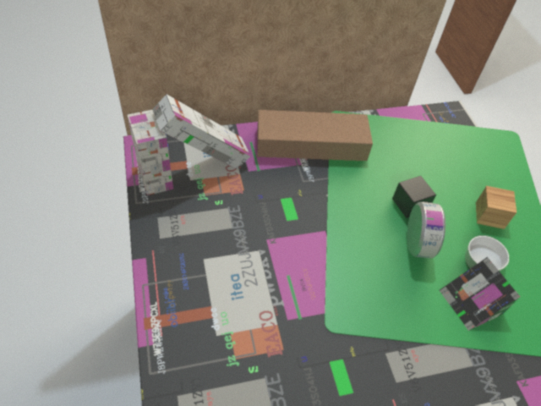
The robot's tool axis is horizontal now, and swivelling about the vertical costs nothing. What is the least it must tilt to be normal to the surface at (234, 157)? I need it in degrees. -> 0
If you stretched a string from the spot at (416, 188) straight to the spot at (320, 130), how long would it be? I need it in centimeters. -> 19.6
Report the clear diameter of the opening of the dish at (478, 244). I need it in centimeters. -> 6.0
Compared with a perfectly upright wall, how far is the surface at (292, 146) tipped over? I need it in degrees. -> 0
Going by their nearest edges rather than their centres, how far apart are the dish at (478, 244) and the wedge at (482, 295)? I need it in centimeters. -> 0.5
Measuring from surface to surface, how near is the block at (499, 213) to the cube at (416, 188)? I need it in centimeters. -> 8.2
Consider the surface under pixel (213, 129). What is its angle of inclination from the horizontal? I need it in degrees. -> 46
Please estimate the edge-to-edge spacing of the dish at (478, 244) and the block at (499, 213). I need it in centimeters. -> 4.2
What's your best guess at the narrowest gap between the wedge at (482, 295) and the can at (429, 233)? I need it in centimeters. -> 4.3
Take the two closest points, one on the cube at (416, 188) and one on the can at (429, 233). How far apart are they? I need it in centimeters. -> 0.8
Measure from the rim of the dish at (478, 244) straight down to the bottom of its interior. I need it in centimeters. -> 2.0
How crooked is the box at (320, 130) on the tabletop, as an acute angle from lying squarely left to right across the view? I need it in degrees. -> 1
